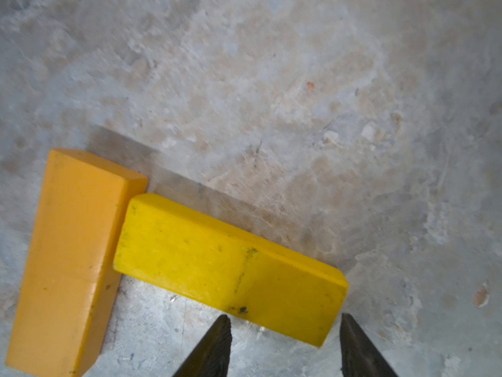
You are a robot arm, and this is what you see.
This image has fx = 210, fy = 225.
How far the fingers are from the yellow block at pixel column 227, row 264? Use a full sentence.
The gap from the gripper tips to the yellow block at pixel column 227, row 264 is around 0.039 m.
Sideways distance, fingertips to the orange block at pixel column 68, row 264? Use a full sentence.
The left-right offset of the orange block at pixel column 68, row 264 with respect to the end effector is 0.087 m to the left.
